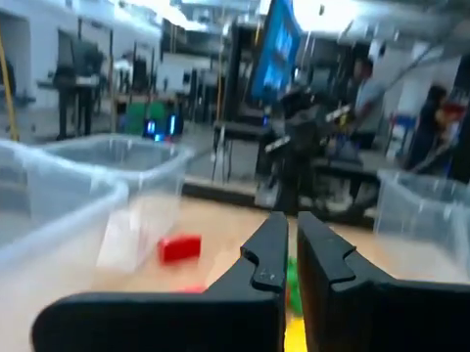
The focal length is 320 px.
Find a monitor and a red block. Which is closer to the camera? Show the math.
Monitor: pixel (279, 42), depth ≈ 139.8 cm
Red block: pixel (179, 248), depth ≈ 48.5 cm
Compare the depths: 48.5 < 139.8
Answer: red block
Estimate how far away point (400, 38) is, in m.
4.043
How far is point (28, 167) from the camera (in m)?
0.373
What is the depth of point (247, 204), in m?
0.785
